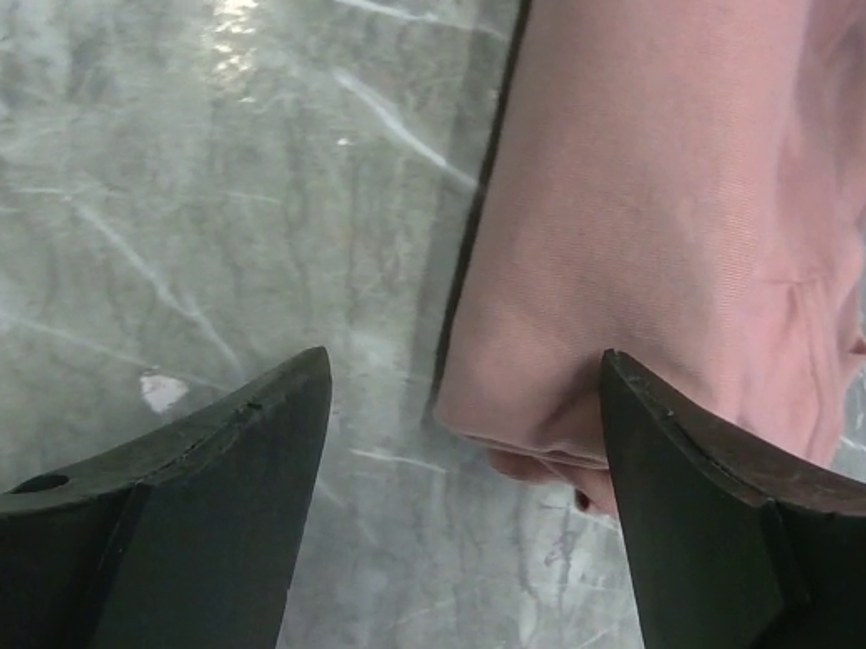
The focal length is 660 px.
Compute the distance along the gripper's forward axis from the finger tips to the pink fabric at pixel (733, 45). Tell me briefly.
5.6cm ahead.
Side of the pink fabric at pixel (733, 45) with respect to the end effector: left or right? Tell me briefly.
Right, judging by the image.
